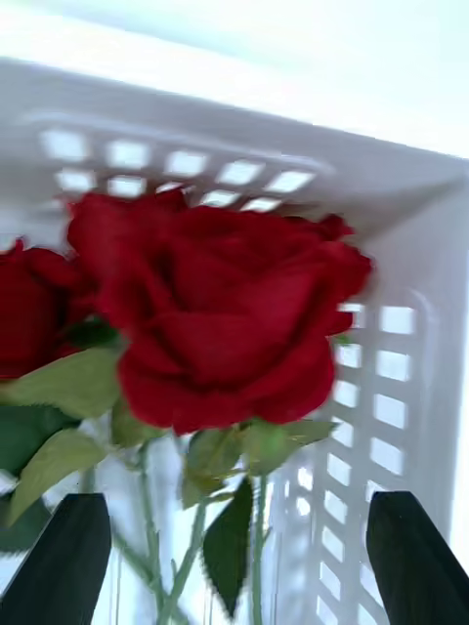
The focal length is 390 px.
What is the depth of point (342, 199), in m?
0.182
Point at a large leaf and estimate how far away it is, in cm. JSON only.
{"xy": [225, 550], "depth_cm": 15.8}
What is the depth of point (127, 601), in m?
0.239
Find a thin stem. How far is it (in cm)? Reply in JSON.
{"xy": [185, 564], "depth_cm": 24.1}
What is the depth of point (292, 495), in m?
0.265
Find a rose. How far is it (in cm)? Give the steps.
Position in the image: (38, 296)
Endpoints: (44, 249), (44, 363)
Size in the image = 363 - 249 = 114 px
Real size: about 4.6 cm
Depth = focal length * real size / size in the image = 390 * 4.6 / 114 = 15.7 cm
